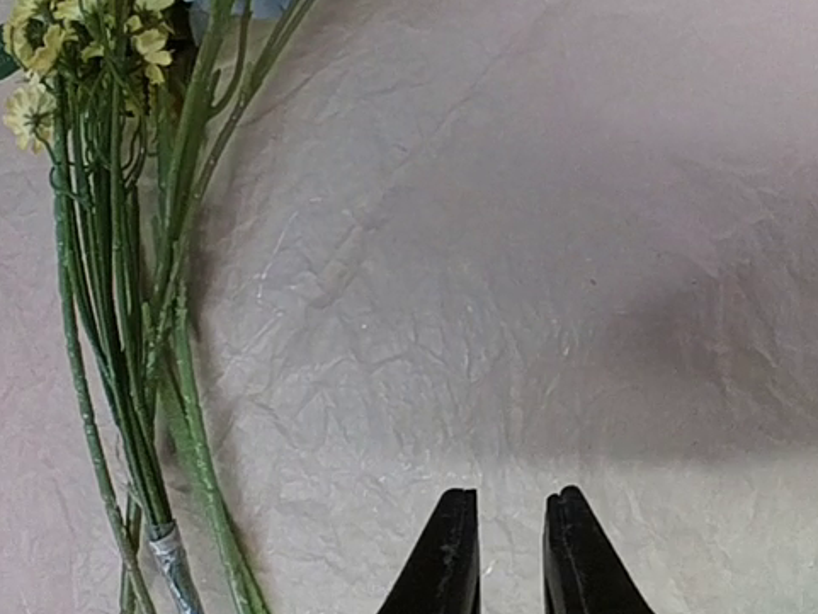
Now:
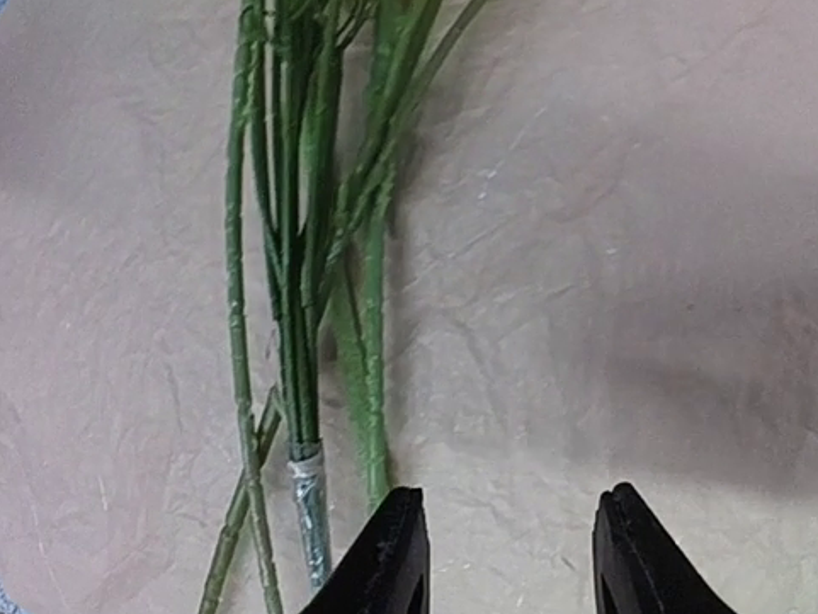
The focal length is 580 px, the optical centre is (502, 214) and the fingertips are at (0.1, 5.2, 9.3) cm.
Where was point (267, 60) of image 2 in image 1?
[76, 208]
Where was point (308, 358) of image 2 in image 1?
[148, 452]
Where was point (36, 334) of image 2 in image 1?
out of view
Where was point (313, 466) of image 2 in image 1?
[170, 543]
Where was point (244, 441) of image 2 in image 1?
[115, 531]
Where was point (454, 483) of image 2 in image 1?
[291, 543]
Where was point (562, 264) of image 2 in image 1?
[329, 343]
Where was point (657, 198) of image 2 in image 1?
[394, 273]
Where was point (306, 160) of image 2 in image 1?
[117, 288]
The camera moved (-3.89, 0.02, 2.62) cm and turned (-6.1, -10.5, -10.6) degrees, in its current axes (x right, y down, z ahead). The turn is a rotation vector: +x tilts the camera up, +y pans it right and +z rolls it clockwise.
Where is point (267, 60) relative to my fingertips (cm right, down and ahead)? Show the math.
In image 1: (76, 208)
Lens distortion: too large to triangulate
Estimated depth ≈ 14.6 cm
Right of the camera ≈ -6.4 cm
Down from the camera ≈ -4.2 cm
Offset = (right, down, depth) - fingertips = (-6.4, -4.2, 14.6) - (0.1, 5.2, 9.3) = (-6.5, -9.4, 5.3) cm
Would closing now pinch that exact spot? no
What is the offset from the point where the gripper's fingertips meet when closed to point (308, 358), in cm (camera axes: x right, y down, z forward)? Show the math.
In image 1: (148, 452)
Lens distortion: too large to triangulate
Estimated depth ≈ 14.0 cm
Right of the camera ≈ -5.0 cm
Down from the camera ≈ 3.7 cm
Offset = (right, down, depth) - fingertips = (-5.0, 3.7, 14.0) - (0.1, 5.2, 9.3) = (-5.1, -1.5, 4.7) cm
Would closing now pinch that exact spot? no
